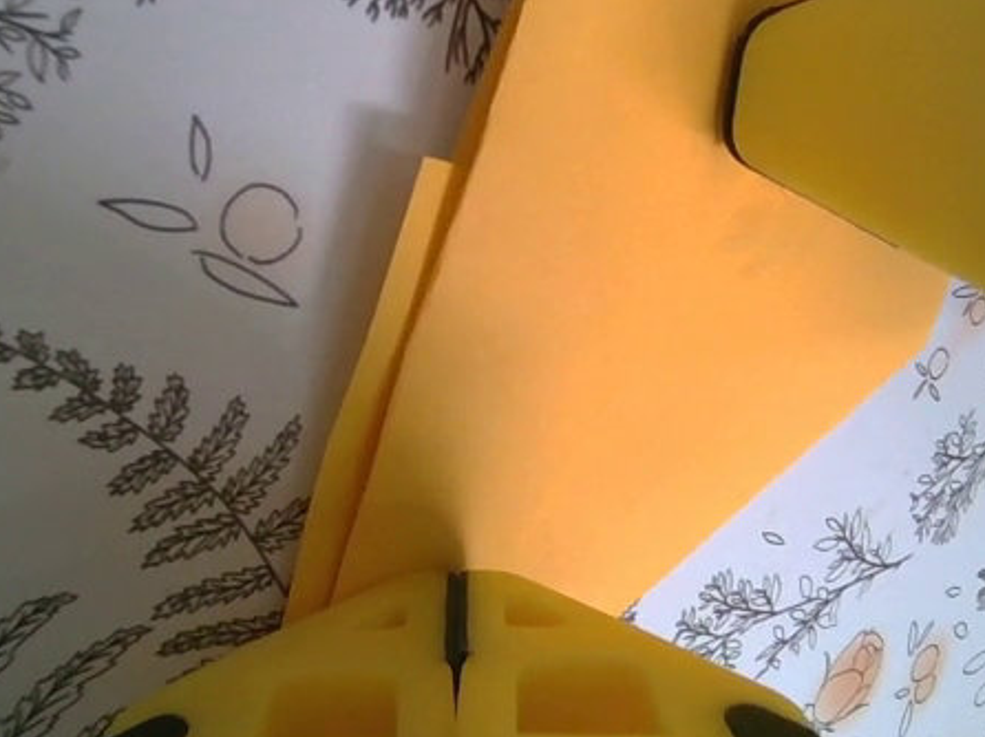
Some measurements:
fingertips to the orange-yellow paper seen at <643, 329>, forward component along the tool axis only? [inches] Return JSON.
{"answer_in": 0.7}
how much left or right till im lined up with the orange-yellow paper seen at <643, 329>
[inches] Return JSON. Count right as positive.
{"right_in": 0.9}
